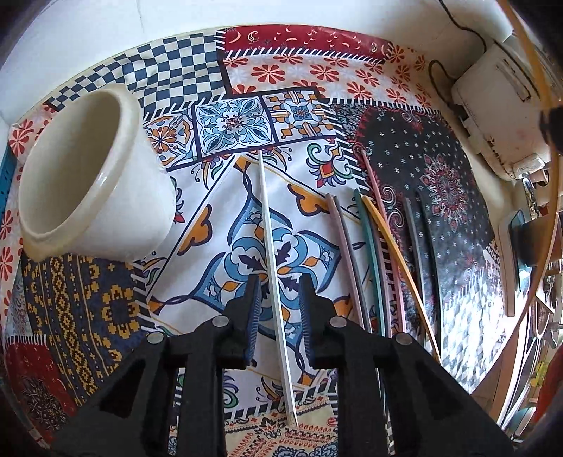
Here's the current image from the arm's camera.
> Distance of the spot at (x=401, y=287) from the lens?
7 inches
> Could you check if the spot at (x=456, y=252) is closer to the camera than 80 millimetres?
no
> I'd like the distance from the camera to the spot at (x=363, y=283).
7 inches
